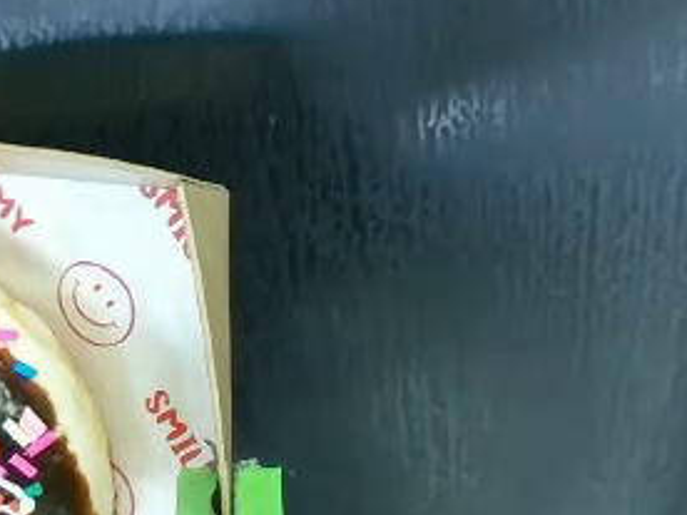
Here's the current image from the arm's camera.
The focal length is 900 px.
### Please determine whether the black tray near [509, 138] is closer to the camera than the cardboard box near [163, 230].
no

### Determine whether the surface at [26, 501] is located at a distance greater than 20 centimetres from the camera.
no

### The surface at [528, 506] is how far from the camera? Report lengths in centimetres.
approx. 23.8 centimetres

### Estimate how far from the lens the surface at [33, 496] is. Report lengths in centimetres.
approx. 14.2 centimetres

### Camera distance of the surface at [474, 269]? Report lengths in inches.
approx. 8.3 inches

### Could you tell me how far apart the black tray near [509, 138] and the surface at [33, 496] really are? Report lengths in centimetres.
approx. 12.6 centimetres

